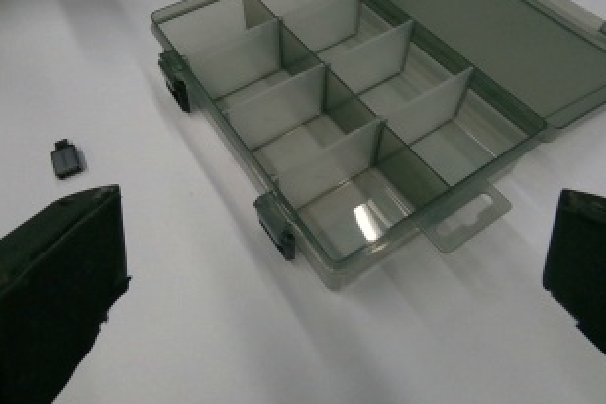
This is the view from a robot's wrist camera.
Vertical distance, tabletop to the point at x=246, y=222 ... 0 inches.
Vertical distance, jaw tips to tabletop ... 4 inches.
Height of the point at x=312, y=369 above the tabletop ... 0 inches.
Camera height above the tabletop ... 8 inches.
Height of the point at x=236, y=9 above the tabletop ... 1 inch.
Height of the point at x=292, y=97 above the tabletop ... 1 inch.
